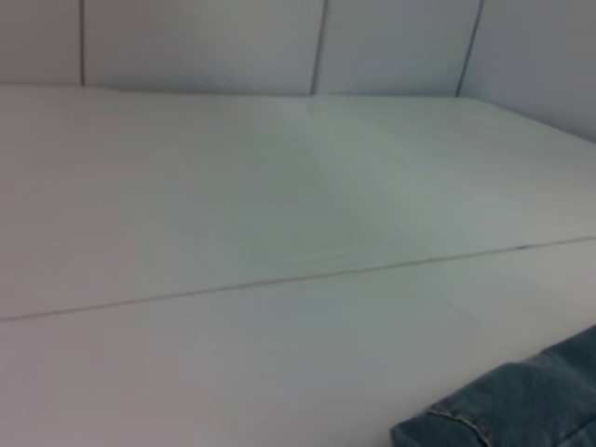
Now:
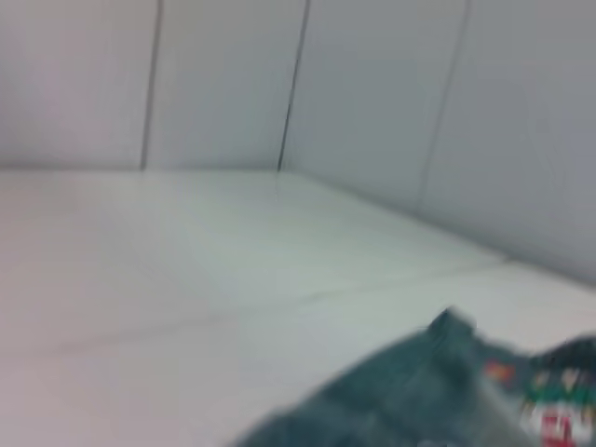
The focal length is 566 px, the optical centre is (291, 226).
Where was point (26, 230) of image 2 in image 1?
[203, 158]
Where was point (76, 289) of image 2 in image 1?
[255, 227]
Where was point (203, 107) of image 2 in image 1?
[381, 26]
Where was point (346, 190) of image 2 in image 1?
[539, 126]
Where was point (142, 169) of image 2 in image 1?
[313, 94]
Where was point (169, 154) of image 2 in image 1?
[341, 79]
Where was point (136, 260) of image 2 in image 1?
[313, 197]
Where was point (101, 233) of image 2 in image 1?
[276, 165]
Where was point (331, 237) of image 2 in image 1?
[531, 183]
